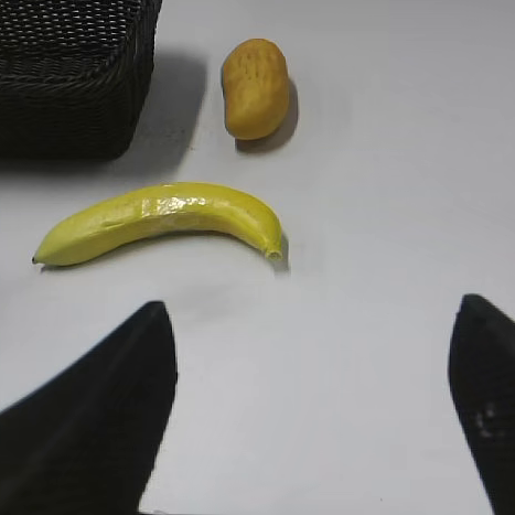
The estimated width of the orange-yellow fruit is 61 millimetres.
Relative to the camera, the banana sits at a depth of 413 millimetres.
Straight-line distance, the orange-yellow fruit located at x=256, y=88 to the banana located at x=159, y=220: 149 millimetres.
